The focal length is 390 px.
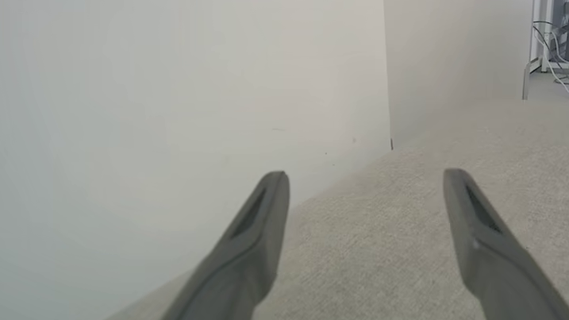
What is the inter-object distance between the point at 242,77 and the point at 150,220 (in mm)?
180

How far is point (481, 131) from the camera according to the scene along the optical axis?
416 millimetres

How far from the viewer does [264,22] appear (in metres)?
0.467

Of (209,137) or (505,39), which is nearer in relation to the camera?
(209,137)

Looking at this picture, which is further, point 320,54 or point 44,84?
point 320,54

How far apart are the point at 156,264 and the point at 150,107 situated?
0.532 feet

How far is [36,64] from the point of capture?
1.108 ft

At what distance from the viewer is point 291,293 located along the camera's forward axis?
0.744 feet

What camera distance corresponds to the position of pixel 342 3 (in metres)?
0.545

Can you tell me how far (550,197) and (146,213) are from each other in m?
0.371

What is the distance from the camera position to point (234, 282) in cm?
7.6

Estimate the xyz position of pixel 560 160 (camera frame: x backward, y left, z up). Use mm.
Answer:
(-306, -249, -2)

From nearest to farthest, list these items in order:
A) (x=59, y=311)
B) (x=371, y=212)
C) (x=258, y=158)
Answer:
1. (x=371, y=212)
2. (x=59, y=311)
3. (x=258, y=158)

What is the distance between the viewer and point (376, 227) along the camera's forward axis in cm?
26.9

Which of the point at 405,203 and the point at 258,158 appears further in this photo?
the point at 258,158

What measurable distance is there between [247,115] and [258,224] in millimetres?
398

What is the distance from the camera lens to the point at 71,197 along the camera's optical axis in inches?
14.75

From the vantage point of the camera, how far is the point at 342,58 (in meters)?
0.568

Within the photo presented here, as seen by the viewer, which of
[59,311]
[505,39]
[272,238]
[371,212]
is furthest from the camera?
[505,39]

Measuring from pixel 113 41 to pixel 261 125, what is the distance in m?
0.184

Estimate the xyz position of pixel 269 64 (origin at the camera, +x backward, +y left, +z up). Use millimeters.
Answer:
(-484, 17, 118)

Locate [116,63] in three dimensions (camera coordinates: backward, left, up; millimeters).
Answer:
(-375, 145, 86)

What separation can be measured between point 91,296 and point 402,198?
30.2cm
